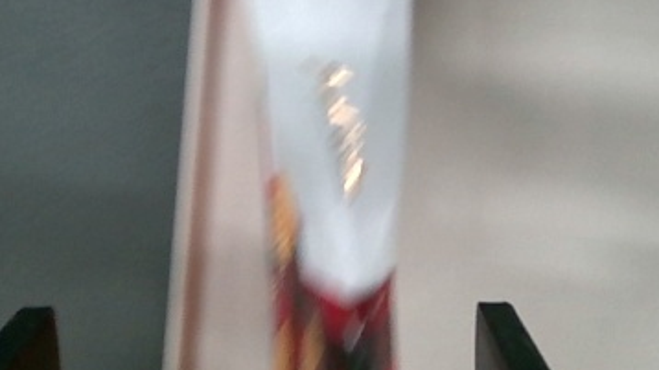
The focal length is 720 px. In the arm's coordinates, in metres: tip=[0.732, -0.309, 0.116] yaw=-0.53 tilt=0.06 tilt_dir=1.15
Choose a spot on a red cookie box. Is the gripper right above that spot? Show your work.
Red cookie box: pixel (335, 129)
Going straight down, the gripper lands at: (267, 280)
Offset right in the image ≈ 0.017 m
Offset up in the image ≈ 0.042 m
Image right, in the arm's axes = (cos(yaw), sin(yaw)) = (cos(-0.53), sin(-0.53)) = (0.863, -0.506)
Image up, in the arm's axes = (-sin(yaw), cos(yaw)) = (0.506, 0.863)
Move = offset right * image right + offset up * image up = 0.017 * (0.863, -0.506) + 0.042 * (0.506, 0.863) = (0.036, 0.028) m
New position = tip + move = (0.732, -0.309) + (0.036, 0.028) = (0.768, -0.281) m
Length of the move = sqrt(0.036^2 + 0.028^2) = 0.046 m
Lined up (within 0.02 m)? 0.046 >= 0.02, so no
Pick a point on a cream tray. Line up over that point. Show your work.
Cream tray: pixel (639, 185)
Going straight down, the gripper lands at: (267, 280)
Offset right in the image ≈ 0.132 m
Offset up in the image ≈ 0.003 m
Image right, in the arm's axes = (cos(yaw), sin(yaw)) = (cos(-0.53), sin(-0.53)) = (0.863, -0.506)
Image up, in the arm's axes = (-sin(yaw), cos(yaw)) = (0.506, 0.863)
Move = offset right * image right + offset up * image up = 0.132 * (0.863, -0.506) + 0.003 * (0.506, 0.863) = (0.115, -0.064) m
New position = tip + move = (0.732, -0.309) + (0.115, -0.064) = (0.847, -0.373) m
Length of the move = sqrt(0.115^2 + (-0.064)^2) = 0.132 m
Lined up before moving (within 0.02 m)? 0.132 >= 0.02, so no
